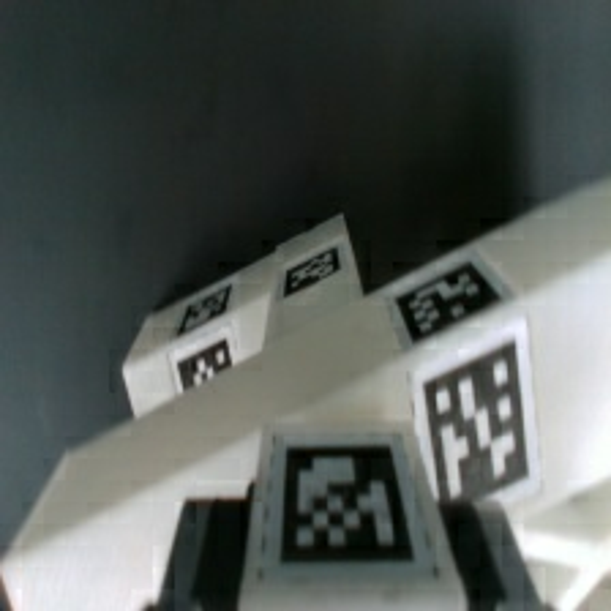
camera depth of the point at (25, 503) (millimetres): 207
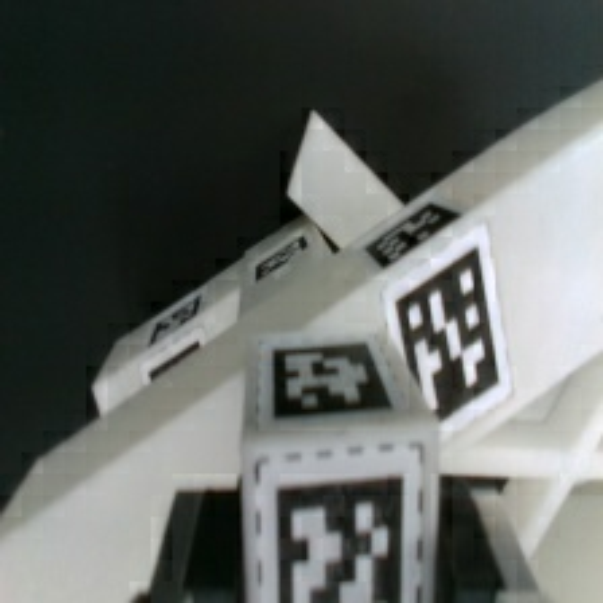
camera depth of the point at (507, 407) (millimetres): 119
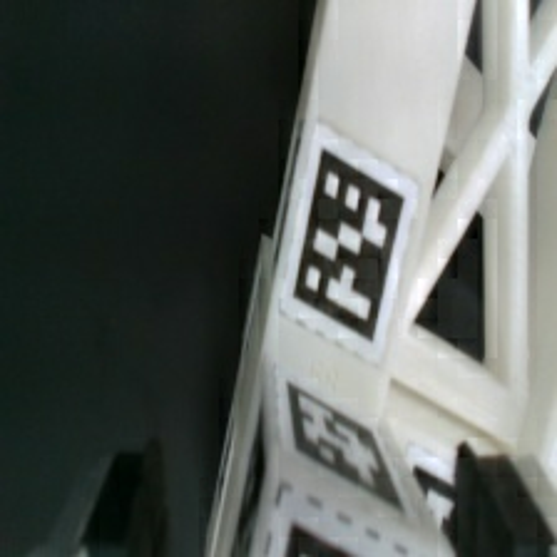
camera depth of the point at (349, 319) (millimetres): 94
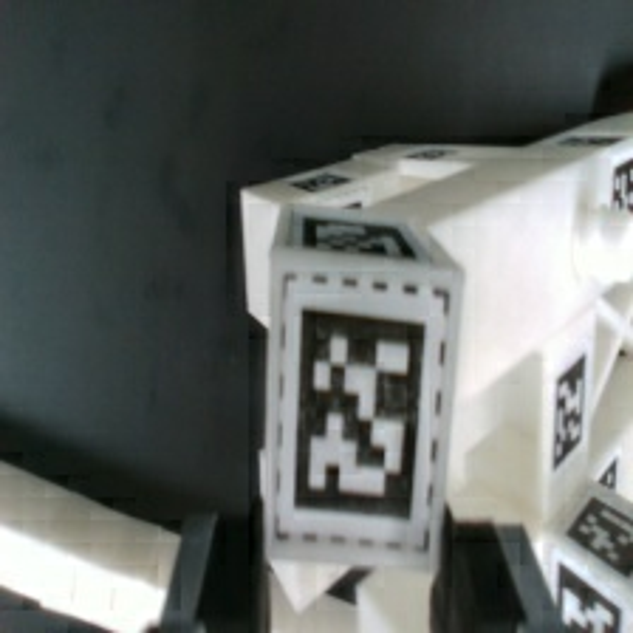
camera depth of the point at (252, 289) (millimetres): 190
